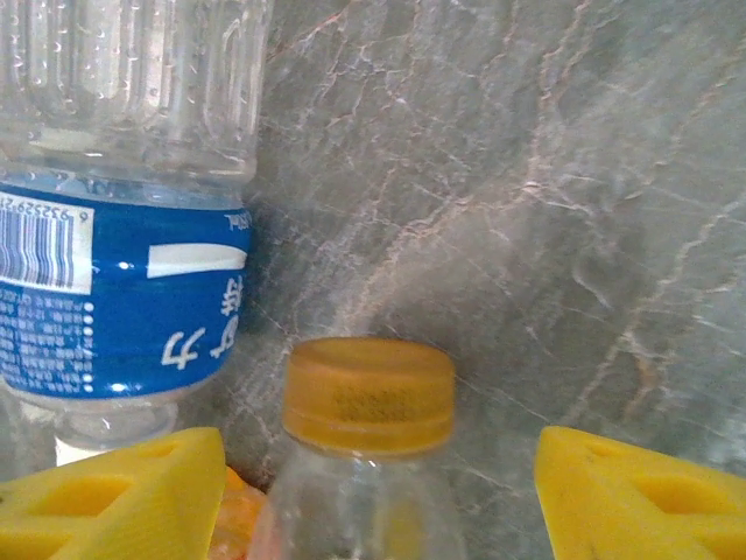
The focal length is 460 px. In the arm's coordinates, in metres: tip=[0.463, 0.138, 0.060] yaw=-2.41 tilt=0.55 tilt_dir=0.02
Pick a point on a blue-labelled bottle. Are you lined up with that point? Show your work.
Blue-labelled bottle: at (117, 302)
Spot straight below the gripper: (379, 447)
Offset right in the image ~ -0.056 m
Offset up in the image ~ 0.029 m
Image right, in the arm's axes = (cos(yaw), sin(yaw)) = (cos(-2.41), sin(-2.41)) = (-0.744, -0.668)
Image up, in the arm's axes = (-sin(yaw), cos(yaw)) = (0.668, -0.744)
Move = offset right * image right + offset up * image up = -0.056 * (-0.744, -0.668) + 0.029 * (0.668, -0.744) = (0.061, 0.016) m
Goal = tip + move = (0.463, 0.138) + (0.061, 0.016) = (0.524, 0.154) m
Distance to move = sqrt(0.061**2 + 0.016**2) = 0.063 m
Lined up (within 0.02 m)? 0.063 >= 0.02, so no
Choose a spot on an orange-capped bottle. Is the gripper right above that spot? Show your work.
Orange-capped bottle: at (370, 393)
Spot straight below the gripper: (379, 447)
Offset right in the image ~ -0.001 m
Offset up in the image ~ 0.012 m
Image right, in the arm's axes = (cos(yaw), sin(yaw)) = (cos(-2.41), sin(-2.41)) = (-0.744, -0.668)
Image up, in the arm's axes = (-sin(yaw), cos(yaw)) = (0.668, -0.744)
Move = offset right * image right + offset up * image up = -0.001 * (-0.744, -0.668) + 0.012 * (0.668, -0.744) = (0.009, -0.008) m
Goal = tip + move = (0.463, 0.138) + (0.009, -0.008) = (0.472, 0.130) m
Distance to move = sqrt(0.009**2 + (-0.008)**2) = 0.012 m
Lined up (within 0.02 m)? 0.012 < 0.02, so yes
